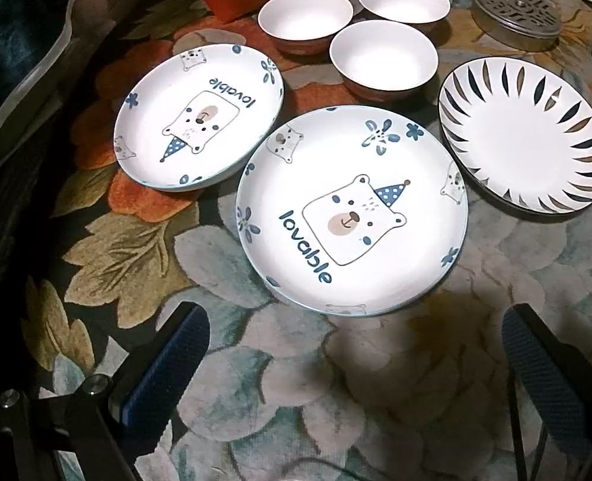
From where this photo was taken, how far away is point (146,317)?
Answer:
0.305 metres or so.
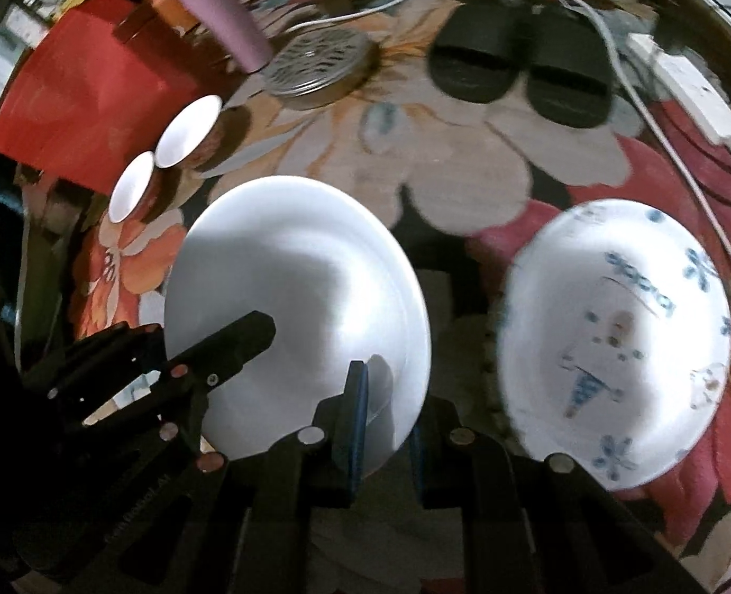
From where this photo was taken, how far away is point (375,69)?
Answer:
0.319 metres or so.
